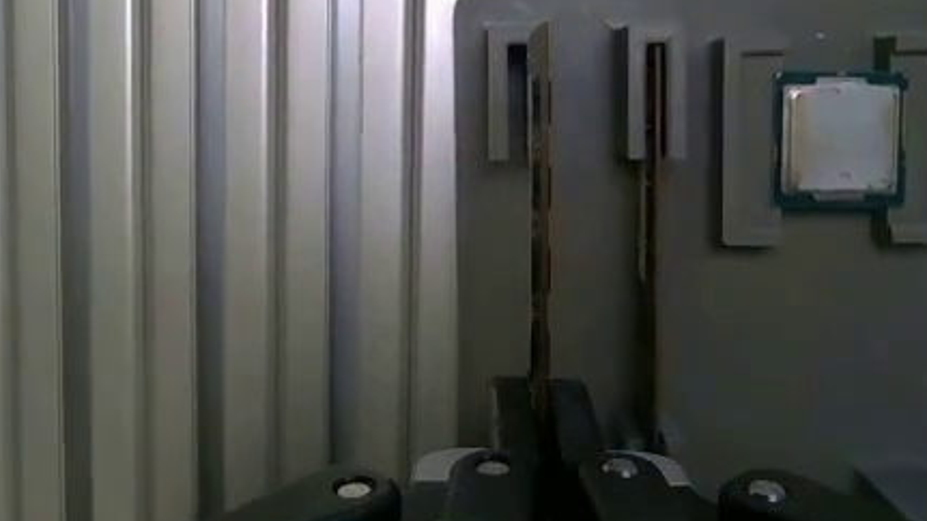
**Question:** How wide do my fingers need to spread to hold the square processor at pixel (x=842, y=153)?
**Answer:** around 0.034 meters

**Question:** How far is the gray parts tray at pixel (x=831, y=343) from the square processor at pixel (x=842, y=153)?
**Answer:** around 0.057 meters

**Question:** How far into the scene is the square processor at pixel (x=842, y=153), counting from the camera?
**Answer:** around 0.229 meters

**Question:** Report the depth value at the gray parts tray at pixel (x=831, y=343).
**Answer:** around 0.245 meters

